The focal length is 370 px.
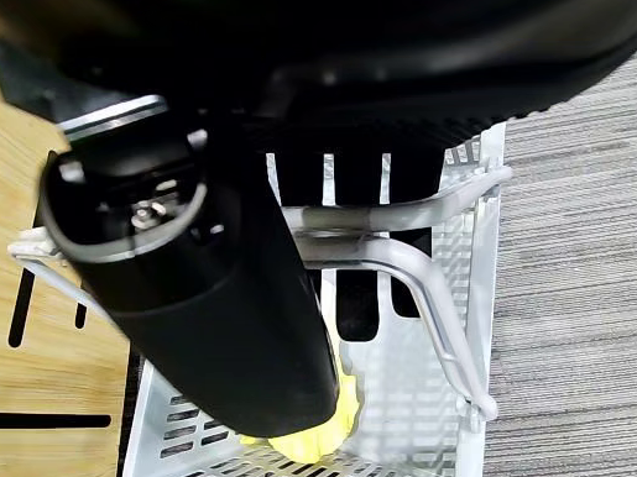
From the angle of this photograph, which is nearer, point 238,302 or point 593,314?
point 238,302

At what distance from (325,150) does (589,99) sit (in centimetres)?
88.3

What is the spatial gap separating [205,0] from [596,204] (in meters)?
0.774

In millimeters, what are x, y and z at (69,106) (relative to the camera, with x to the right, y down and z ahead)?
(-35, -18, 55)

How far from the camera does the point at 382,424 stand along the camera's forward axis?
0.369 meters

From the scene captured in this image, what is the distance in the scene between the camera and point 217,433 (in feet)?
1.127

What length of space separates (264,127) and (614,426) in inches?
25.98

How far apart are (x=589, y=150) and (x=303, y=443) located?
2.362 feet

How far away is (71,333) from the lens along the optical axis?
50.9 centimetres

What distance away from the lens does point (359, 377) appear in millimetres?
399

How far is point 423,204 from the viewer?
0.306ft

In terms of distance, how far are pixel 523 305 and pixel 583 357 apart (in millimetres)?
108

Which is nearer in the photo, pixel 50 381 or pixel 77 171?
pixel 77 171

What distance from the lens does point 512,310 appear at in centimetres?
58.6

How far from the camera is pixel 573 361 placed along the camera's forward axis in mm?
534

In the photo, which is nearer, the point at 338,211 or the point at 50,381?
the point at 338,211

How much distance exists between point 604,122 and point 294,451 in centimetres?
79.8

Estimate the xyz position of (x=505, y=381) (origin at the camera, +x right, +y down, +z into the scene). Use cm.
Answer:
(28.3, 21.7, 54.0)

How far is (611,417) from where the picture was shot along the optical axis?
49.1 cm

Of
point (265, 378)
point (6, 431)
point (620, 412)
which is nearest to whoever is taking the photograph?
point (265, 378)

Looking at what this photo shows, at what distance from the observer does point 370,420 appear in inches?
14.70

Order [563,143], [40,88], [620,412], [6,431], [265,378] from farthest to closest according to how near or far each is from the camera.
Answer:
[563,143], [620,412], [6,431], [265,378], [40,88]

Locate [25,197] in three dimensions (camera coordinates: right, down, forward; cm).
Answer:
(-37.4, -5.2, 49.6)
